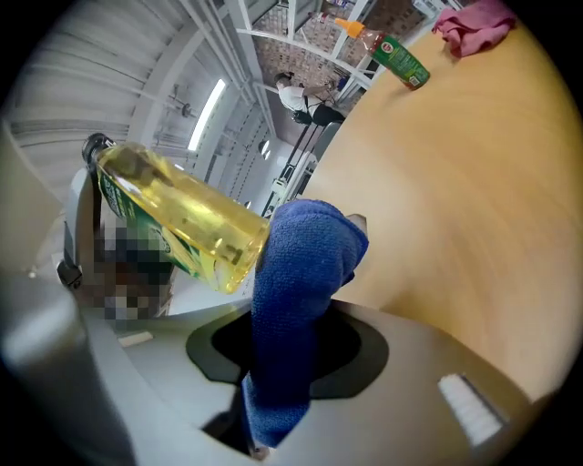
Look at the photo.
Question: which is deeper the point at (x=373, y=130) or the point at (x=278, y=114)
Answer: It's the point at (x=278, y=114).

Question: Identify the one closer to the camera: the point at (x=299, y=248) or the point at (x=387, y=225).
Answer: The point at (x=299, y=248) is nearer.

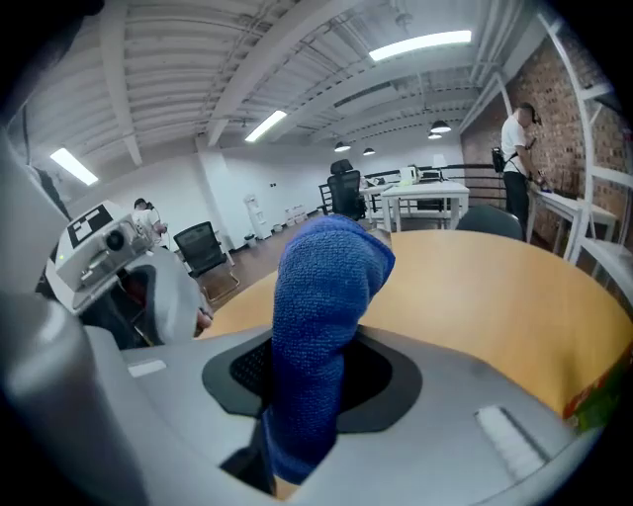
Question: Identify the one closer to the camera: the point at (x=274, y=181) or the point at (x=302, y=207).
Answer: The point at (x=274, y=181) is nearer.

